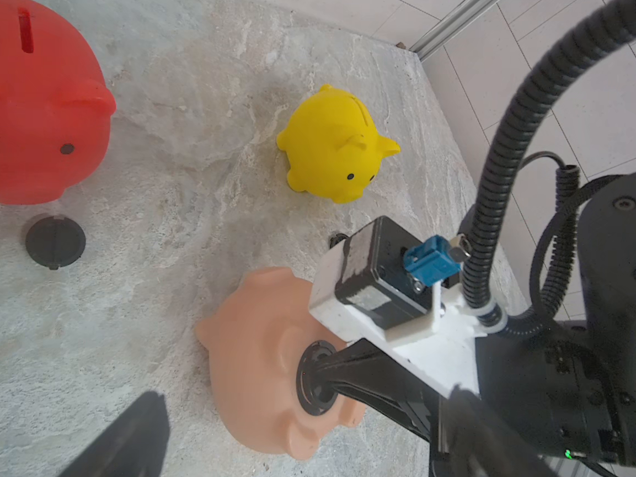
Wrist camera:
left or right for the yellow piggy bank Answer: right
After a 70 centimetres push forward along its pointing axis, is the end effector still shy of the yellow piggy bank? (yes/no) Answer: No
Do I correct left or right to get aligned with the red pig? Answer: left
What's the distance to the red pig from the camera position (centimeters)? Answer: 19.3
